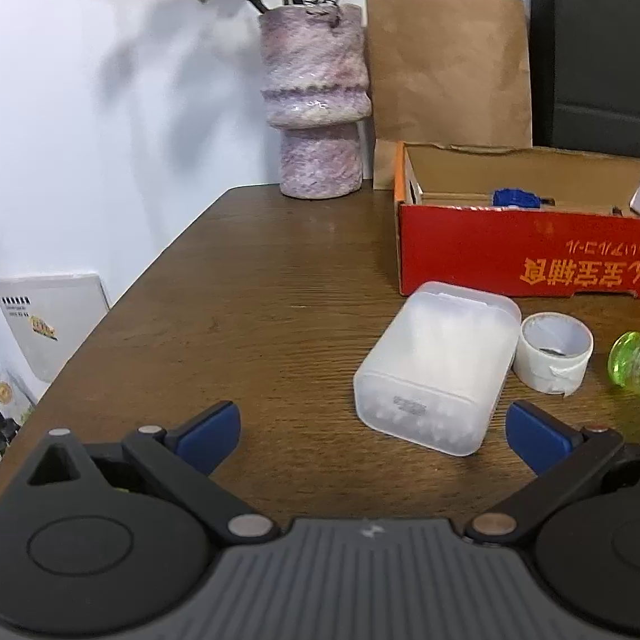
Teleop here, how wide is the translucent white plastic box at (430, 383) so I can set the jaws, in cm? ~6.1 centimetres.
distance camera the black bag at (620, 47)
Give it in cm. ~37.2 centimetres.
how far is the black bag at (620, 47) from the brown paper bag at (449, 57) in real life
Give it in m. ~0.220 metres.
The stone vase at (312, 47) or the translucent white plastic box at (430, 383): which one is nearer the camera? The translucent white plastic box.
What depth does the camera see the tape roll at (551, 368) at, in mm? ~204 millimetres.
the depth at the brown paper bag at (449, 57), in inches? ~17.5 inches.
